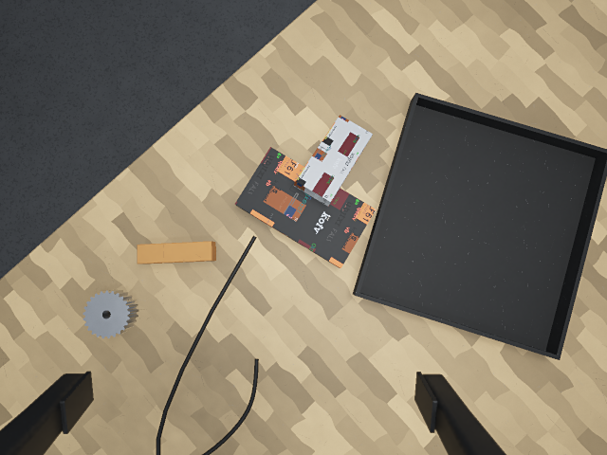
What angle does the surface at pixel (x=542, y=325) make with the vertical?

90°

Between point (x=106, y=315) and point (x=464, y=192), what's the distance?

41.5 cm

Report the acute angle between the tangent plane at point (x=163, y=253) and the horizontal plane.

0°

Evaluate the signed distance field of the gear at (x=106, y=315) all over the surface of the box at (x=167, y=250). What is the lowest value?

3.6 cm

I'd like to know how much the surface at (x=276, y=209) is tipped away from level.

0°

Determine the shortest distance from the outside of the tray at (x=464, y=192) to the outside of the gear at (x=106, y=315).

23.8 cm

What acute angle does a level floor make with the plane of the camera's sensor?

5°

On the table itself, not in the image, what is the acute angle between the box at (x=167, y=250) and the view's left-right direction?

3°

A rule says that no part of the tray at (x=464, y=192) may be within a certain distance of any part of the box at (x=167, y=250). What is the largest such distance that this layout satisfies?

15.6 cm

